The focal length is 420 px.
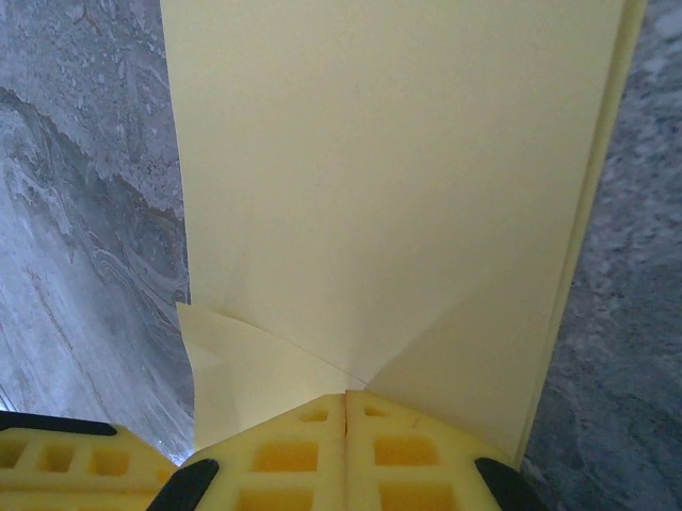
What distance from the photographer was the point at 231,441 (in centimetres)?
6.9

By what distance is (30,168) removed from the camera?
8.38 inches

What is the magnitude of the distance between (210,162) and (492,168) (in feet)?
0.244

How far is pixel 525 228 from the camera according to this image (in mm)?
61

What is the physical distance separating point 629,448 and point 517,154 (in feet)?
0.148

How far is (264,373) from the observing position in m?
0.115

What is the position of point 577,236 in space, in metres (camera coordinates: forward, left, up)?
(0.057, -0.032, 0.003)

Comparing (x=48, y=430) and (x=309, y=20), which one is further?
(x=48, y=430)

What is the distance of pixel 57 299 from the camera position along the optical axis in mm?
238

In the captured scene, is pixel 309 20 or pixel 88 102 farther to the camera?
pixel 88 102

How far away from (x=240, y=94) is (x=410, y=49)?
0.045 m

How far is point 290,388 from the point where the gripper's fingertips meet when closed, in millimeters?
22

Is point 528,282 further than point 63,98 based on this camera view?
No

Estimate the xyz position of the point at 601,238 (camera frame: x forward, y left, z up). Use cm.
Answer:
(5.5, -3.5, 0.2)

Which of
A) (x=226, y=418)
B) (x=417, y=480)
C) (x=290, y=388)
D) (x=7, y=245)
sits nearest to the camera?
(x=417, y=480)

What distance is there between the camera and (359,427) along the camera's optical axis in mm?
73

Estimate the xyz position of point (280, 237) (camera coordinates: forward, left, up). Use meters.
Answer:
(0.097, 0.014, 0.004)

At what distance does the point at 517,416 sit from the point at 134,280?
0.142 meters

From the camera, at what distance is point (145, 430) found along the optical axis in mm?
191

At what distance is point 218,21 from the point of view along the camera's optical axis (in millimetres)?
94

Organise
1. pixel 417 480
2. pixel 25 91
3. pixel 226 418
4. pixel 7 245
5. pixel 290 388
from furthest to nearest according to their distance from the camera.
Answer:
pixel 7 245 > pixel 25 91 > pixel 226 418 > pixel 290 388 > pixel 417 480

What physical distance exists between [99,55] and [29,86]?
0.080 meters

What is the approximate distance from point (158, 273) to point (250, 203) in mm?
62

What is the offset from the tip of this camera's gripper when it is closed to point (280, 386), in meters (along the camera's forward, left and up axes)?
(0.018, 0.018, 0.000)

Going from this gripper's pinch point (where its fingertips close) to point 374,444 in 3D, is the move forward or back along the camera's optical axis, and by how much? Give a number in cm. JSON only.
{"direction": "back", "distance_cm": 2.5}

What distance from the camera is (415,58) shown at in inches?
2.60

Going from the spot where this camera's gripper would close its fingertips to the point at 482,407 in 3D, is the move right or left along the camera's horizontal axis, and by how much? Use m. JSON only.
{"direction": "right", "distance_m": 0.024}
